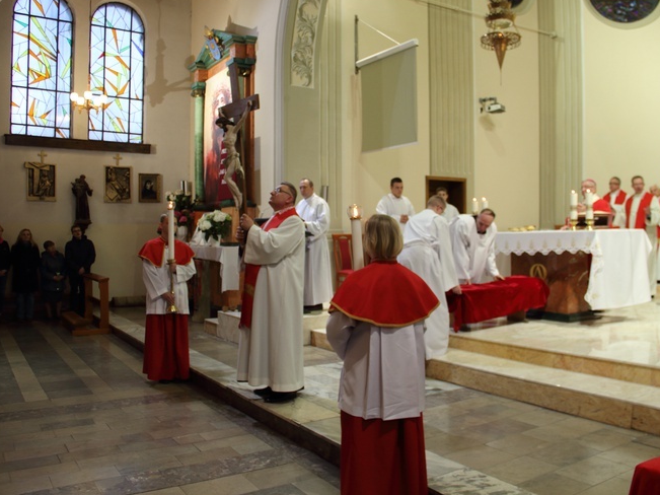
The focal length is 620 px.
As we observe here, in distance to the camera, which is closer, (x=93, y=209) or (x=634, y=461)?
(x=634, y=461)

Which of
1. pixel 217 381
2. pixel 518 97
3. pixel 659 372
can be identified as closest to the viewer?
pixel 659 372

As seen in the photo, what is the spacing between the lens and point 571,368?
17.0ft

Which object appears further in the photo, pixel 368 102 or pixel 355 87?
pixel 355 87

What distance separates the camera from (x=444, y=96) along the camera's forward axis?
36.5 feet

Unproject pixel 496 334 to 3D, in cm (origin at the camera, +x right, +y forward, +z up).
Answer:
(172, 638, -89)

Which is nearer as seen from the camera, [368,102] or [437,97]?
[368,102]

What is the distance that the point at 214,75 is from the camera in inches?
424

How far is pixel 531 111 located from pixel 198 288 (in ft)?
24.5

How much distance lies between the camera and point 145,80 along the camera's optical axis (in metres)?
12.0

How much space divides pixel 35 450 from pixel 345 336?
2488 millimetres

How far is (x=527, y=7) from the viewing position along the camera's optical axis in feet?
40.4

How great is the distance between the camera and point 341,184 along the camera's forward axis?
9.83 meters

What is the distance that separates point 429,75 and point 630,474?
8729 millimetres

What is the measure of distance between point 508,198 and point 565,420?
819 cm

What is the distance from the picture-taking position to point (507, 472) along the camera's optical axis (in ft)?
11.2

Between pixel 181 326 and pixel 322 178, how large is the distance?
4.27 metres

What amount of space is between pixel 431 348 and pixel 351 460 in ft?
9.89

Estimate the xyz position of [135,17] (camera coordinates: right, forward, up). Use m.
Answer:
(-3.77, 12.06, 4.45)

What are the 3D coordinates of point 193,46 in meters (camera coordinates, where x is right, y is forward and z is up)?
(-2.70, 12.26, 3.97)

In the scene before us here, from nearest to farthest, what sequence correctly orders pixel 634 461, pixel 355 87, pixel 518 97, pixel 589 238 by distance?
pixel 634 461 → pixel 589 238 → pixel 355 87 → pixel 518 97

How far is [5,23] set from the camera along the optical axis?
10.7 m

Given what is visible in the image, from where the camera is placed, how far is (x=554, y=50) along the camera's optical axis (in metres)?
12.5
